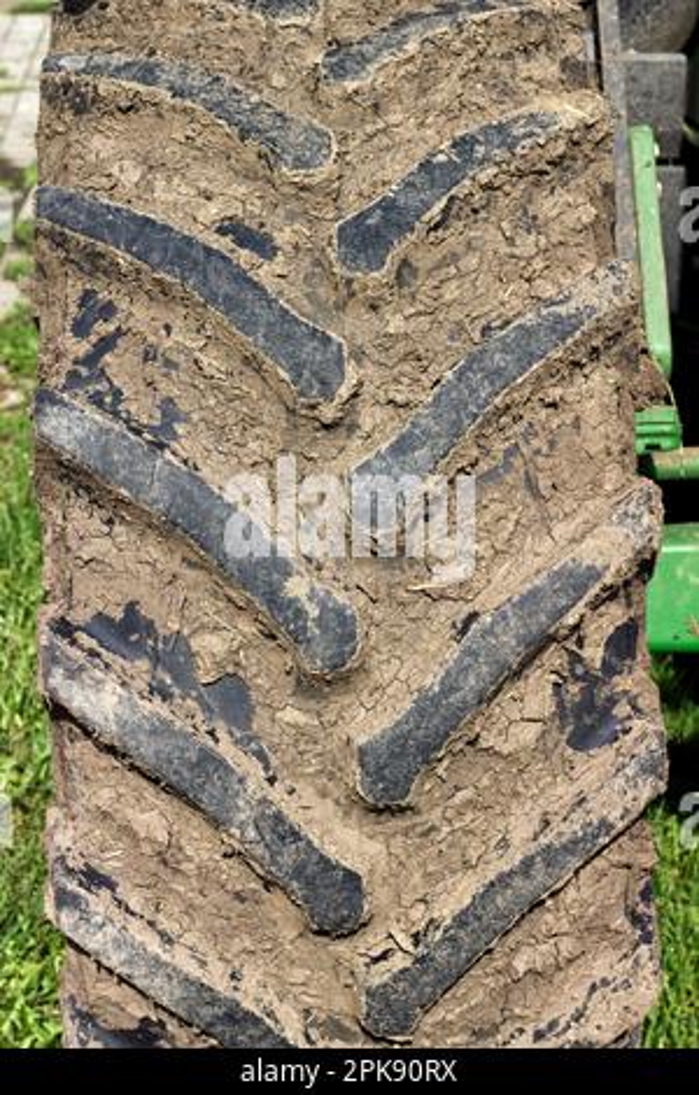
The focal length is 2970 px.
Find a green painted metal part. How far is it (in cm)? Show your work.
Position in the image: (651, 248)
Endpoints: (639, 126), (667, 376)
Size in pixels = sqrt((667 - 639)**2 + (376 - 126)**2) = 252 px
Physical size ~ 25.0 cm
Distance from the camera = focal length * physical size / size in pixels = 2970 * 25.0 / 252 = 294.6 cm
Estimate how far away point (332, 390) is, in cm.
217.2
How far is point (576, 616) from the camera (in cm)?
218.6
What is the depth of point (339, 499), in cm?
218.0
